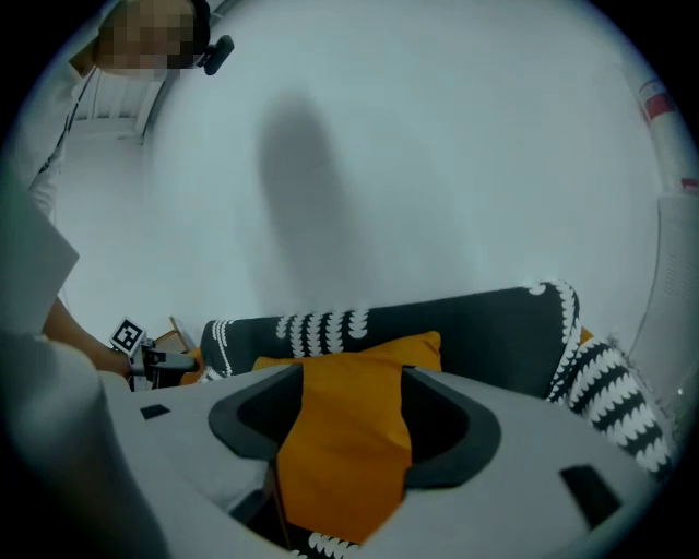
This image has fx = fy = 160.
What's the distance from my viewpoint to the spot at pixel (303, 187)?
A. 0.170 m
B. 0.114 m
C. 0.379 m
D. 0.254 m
C.
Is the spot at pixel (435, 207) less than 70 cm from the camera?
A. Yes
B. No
A.
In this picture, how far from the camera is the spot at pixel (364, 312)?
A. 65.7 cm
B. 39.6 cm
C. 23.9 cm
B.
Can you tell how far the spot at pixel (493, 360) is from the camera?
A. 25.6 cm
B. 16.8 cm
A.
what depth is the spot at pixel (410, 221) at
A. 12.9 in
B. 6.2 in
A.
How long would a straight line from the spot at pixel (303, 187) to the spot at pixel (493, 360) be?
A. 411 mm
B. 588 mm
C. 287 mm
B.
